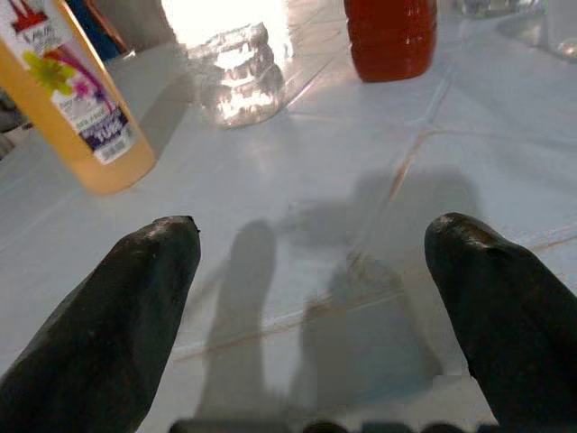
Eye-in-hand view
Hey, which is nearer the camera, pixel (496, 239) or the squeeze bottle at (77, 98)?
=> Pixel (496, 239).
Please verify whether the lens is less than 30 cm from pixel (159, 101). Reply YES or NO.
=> NO.
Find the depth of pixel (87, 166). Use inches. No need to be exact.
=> 9 in.
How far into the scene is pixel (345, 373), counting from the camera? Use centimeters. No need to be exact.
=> 11 cm.
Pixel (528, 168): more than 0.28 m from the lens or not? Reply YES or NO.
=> NO.
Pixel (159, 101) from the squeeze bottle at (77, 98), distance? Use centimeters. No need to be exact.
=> 18 cm.
